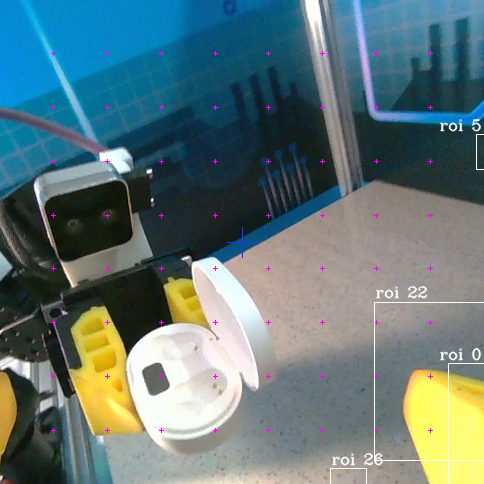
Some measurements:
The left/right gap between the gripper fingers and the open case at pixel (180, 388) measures 0.4 inches left.
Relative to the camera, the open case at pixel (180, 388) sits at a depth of 5.7 inches.
